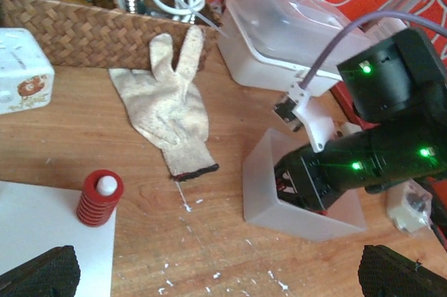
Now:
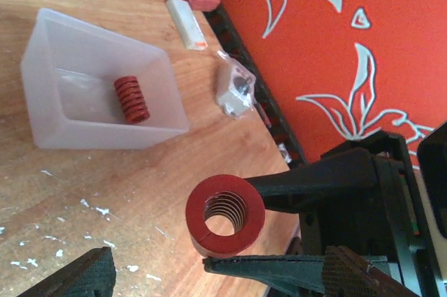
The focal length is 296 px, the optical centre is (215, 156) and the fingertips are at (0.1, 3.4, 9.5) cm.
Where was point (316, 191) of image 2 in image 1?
out of view
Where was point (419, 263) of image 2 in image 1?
out of view
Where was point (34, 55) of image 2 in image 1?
[255, 157]
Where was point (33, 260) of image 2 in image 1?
out of view
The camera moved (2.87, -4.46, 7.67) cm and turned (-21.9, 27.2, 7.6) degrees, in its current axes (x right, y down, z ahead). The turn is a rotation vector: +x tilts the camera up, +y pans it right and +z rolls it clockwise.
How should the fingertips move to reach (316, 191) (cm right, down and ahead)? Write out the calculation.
Same point in image 1: out of view, so can't triangulate
Estimated depth ≈ 14.1 cm
Right of the camera = (x − centre x) × depth / focal length = (316 − 215) × 14.1 / 296 = 4.8 cm
Down from the camera = (y − centre y) × depth / focal length = (191 − 156) × 14.1 / 296 = 1.7 cm
Offset = (right, down, depth) − fingertips = (4.8, 1.7, 14.1) − (0.1, 3.4, 9.5) = (4.7, -1.7, 4.6) cm
If I closed now, would that point be between the fingertips? no
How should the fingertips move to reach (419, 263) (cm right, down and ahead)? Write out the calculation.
Same point in image 1: out of view, so can't triangulate
Estimated depth ≈ 13.4 cm
Right of the camera ≈ 9.4 cm
Down from the camera ≈ 4.9 cm
Offset = (right, down, depth) − fingertips = (9.4, 4.9, 13.4) − (0.1, 3.4, 9.5) = (9.3, 1.5, 3.9) cm
If I closed now, would that point be between the fingertips? no
